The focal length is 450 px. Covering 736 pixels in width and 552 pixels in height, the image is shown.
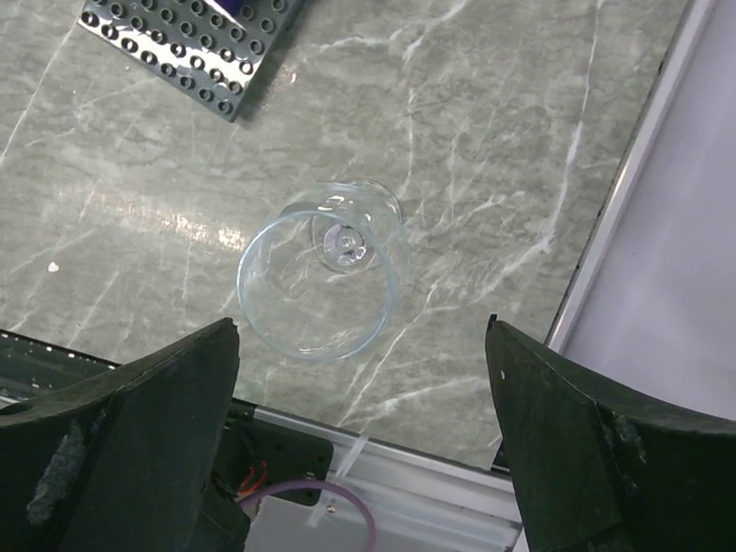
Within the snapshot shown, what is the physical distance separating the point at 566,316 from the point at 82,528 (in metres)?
0.370

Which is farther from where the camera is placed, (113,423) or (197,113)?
(197,113)

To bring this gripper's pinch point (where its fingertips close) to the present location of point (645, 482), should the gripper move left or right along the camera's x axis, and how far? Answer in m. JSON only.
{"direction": "right", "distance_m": 0.041}

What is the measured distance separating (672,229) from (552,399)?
0.340 metres

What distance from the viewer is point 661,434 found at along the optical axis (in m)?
0.057

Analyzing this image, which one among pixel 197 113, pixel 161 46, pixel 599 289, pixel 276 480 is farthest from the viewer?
pixel 276 480

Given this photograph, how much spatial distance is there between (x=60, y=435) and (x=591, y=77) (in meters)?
0.379

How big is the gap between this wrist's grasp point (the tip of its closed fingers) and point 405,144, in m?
0.236

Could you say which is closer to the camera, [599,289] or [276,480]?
[599,289]

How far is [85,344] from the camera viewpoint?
40.4 centimetres

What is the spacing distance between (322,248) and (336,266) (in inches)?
0.72

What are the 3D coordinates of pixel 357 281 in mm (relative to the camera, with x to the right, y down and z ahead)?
(-16, 6, 379)

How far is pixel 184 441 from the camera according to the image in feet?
0.355

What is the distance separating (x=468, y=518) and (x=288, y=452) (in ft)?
0.604

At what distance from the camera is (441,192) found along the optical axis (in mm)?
359

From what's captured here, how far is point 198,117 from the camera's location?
353 millimetres

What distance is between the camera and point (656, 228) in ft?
1.180

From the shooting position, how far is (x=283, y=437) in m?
0.412

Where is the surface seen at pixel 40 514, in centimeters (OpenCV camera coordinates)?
(-4.9, 3.5, 6.5)

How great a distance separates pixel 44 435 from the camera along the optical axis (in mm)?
64

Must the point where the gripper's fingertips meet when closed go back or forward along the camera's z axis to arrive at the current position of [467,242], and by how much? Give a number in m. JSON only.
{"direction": "forward", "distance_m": 0.219}

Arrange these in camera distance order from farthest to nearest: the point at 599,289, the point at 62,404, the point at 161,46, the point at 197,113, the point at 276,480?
the point at 276,480 > the point at 599,289 > the point at 197,113 > the point at 161,46 > the point at 62,404

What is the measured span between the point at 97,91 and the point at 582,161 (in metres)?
0.383

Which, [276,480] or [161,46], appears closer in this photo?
[161,46]

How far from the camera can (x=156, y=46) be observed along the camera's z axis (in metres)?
0.324

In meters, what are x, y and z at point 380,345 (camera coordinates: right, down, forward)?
(0.003, 0.063, 0.393)

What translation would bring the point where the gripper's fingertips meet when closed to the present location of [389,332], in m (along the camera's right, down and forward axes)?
(0.016, 0.033, 0.241)
